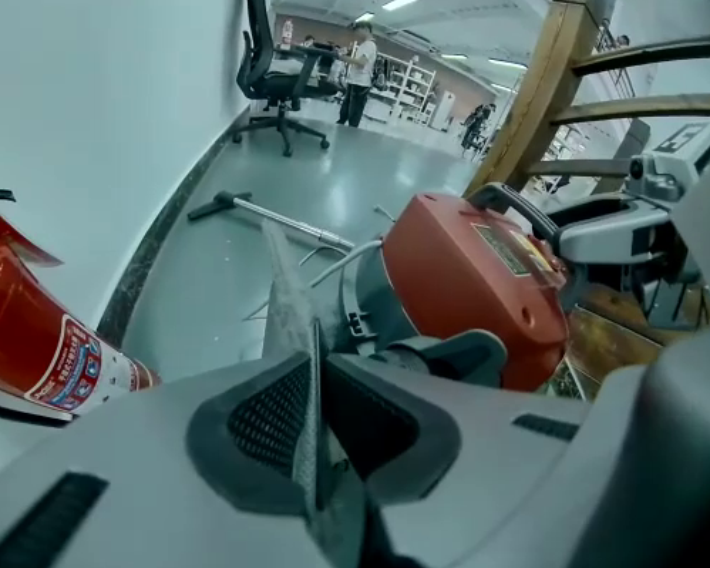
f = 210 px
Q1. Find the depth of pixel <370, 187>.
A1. It's about 116 cm away.

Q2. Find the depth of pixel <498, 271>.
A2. It's about 14 cm away.

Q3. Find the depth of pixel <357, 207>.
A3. It's about 98 cm away.

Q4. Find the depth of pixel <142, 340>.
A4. It's about 34 cm away.

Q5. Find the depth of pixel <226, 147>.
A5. It's about 99 cm away.

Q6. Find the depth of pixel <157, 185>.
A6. It's about 41 cm away.

